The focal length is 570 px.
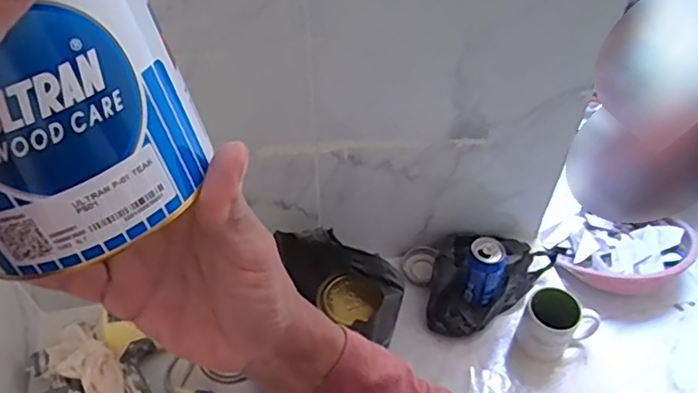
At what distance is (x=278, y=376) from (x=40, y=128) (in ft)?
0.63

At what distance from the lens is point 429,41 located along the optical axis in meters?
0.78

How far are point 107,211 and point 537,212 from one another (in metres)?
0.95

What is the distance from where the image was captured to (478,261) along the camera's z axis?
0.93 meters

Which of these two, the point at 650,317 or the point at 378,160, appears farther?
the point at 650,317

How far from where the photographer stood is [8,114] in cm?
18.5

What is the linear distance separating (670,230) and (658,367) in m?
0.41

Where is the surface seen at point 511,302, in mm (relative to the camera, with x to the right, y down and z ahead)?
(272, 179, 961)

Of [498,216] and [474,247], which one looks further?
[498,216]

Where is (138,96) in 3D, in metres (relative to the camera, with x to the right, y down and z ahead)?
(-0.078, -0.037, 0.212)

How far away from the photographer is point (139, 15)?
0.23 m

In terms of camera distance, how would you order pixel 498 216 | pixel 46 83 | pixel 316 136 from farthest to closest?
pixel 498 216, pixel 316 136, pixel 46 83

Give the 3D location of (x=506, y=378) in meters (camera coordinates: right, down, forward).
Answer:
(0.246, 0.284, 0.894)

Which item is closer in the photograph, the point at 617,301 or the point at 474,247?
the point at 474,247

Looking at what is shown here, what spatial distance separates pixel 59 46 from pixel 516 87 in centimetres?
79.3

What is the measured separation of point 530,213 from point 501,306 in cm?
20.2

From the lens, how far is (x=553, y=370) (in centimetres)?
92.4

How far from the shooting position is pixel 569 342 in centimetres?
92.8

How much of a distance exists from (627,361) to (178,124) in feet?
5.64

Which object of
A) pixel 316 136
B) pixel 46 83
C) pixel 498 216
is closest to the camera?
pixel 46 83

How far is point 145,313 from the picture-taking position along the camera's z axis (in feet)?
0.99

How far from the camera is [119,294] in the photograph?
29.6cm

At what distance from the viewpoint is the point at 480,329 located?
0.93 metres
